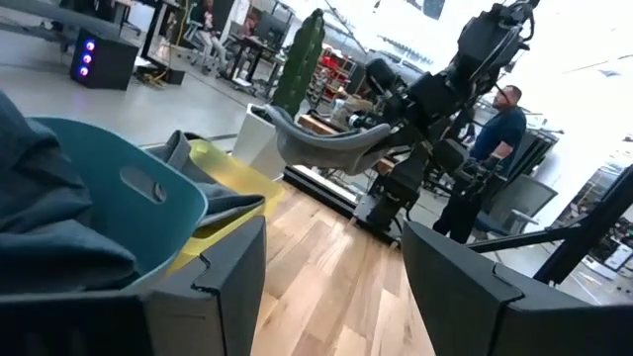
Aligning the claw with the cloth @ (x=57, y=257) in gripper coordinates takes 18.4 centimetres left and 6.5 centimetres down.
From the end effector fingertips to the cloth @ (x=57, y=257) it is 21.2 centimetres.
